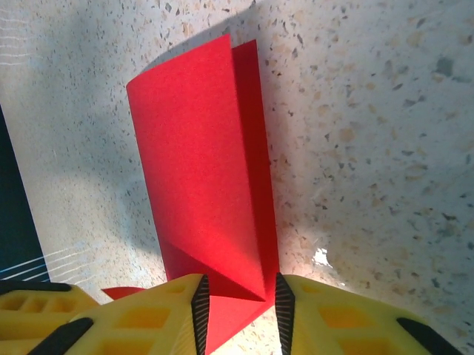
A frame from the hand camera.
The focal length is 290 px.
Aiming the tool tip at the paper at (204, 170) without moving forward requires 0.6 in left and 0.9 in up.
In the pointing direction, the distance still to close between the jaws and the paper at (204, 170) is 1.6 in.
